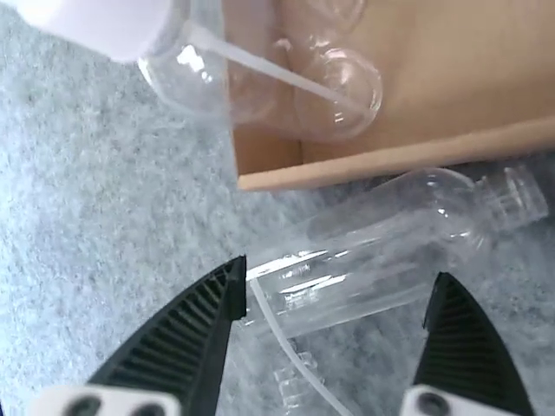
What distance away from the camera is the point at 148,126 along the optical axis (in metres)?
0.262

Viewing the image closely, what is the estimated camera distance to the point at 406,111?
18.0 centimetres

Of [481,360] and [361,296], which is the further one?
[361,296]

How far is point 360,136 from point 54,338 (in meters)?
0.294

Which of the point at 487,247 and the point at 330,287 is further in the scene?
the point at 330,287

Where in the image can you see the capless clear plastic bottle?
(373, 252)

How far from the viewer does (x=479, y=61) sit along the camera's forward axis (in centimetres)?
16.5

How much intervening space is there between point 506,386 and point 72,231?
12.08 inches

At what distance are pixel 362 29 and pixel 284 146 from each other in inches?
2.66

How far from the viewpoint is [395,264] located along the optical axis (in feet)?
0.588

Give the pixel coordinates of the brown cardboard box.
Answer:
[416,156]

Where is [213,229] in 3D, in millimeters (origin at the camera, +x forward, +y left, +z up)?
(234, 43, -12)

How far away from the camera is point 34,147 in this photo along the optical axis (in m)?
0.326

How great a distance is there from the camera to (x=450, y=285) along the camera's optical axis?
119mm

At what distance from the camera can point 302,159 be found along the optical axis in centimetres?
20.3

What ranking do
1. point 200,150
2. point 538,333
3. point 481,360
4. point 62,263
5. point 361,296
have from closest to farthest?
1. point 481,360
2. point 538,333
3. point 361,296
4. point 200,150
5. point 62,263

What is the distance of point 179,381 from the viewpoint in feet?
0.269

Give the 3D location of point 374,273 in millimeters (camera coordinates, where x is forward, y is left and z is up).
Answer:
(184, -42, -30)

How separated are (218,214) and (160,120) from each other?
0.255ft
